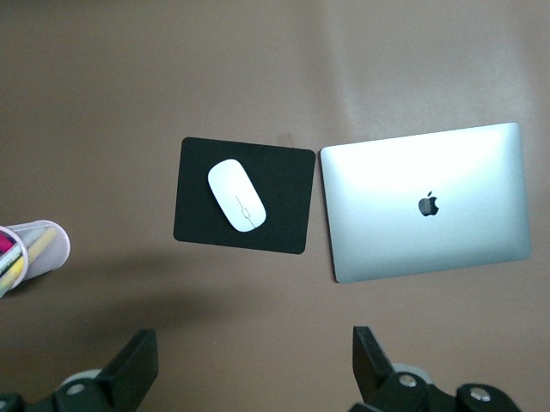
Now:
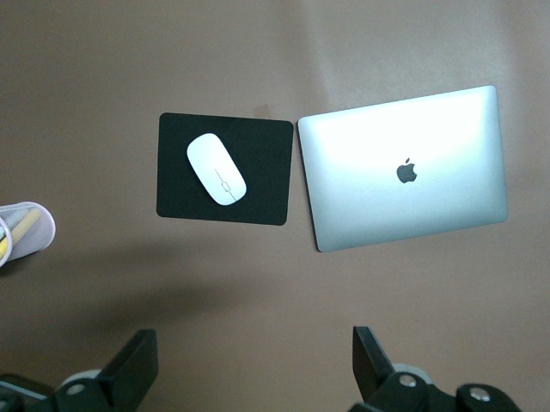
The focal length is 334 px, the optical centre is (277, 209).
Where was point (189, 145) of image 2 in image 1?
[210, 170]
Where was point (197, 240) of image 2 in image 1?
[213, 266]
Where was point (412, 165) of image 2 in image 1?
[434, 198]
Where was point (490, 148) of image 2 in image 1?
[513, 184]
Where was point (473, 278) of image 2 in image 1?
[494, 316]
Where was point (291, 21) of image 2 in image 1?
[317, 53]
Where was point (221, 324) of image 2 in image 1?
[233, 354]
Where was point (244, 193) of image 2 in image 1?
[263, 220]
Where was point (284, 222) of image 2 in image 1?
[302, 251]
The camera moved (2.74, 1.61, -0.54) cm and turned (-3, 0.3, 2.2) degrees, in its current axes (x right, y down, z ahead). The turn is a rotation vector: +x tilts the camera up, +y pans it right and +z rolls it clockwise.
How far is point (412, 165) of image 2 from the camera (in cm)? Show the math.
Match in image 1: (434, 198)
Lens distortion: small
Corrected for the turn = (434, 198) rotated by (3, -0.3, -2.2) degrees = (432, 174)
Disparity in x = 432 − 412 = 20 px
Pixels from centre = 432 − 277 = 155 px
Depth = (focal length × move right − pixels from centre × move ahead) ÷ disparity = (334 × 2.74 − 155 × (-0.54)) ÷ 20 = (915.16 − (-83.7)) ÷ 20 = 998.86 ÷ 20 = 49.9 cm
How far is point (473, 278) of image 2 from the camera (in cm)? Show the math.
Match in image 1: (494, 316)
Lens distortion: small
Corrected for the turn = (494, 316) rotated by (3, -0.3, -2.2) degrees = (492, 289)
Disparity in x = 492 − 473 = 19 px
Pixels from centre = 492 − 277 = 215 px
Depth = (focal length × move right − pixels from centre × move ahead) ÷ disparity = (334 × 2.74 − 215 × (-0.54)) ÷ 19 = (915.16 − (-116.1)) ÷ 19 = 1031.26 ÷ 19 = 54.3 cm
